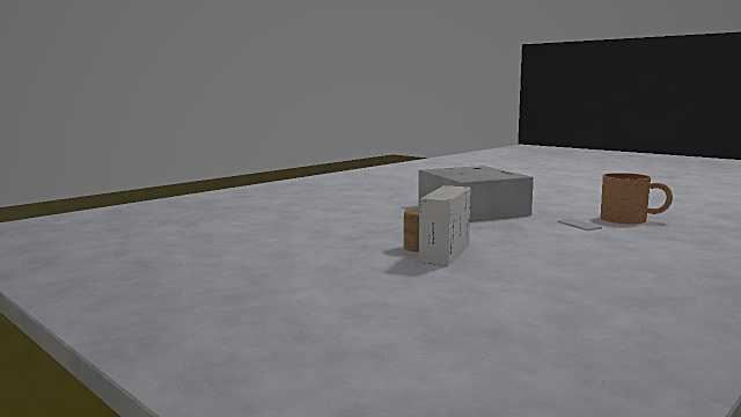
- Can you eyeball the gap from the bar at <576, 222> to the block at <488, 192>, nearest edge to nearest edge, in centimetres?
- 6.2 cm
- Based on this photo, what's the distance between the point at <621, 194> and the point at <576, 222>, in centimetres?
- 9.3 cm
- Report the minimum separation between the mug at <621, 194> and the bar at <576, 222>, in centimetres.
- 5.0 cm
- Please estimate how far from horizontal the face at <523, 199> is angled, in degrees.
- 90 deg
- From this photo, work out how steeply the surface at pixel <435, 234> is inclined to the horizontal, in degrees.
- 90 deg
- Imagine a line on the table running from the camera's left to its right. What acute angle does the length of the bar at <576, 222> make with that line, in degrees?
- 64 deg
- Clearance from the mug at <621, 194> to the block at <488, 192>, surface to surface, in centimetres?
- 12.2 cm
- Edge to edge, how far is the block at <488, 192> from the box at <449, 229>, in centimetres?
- 14.0 cm
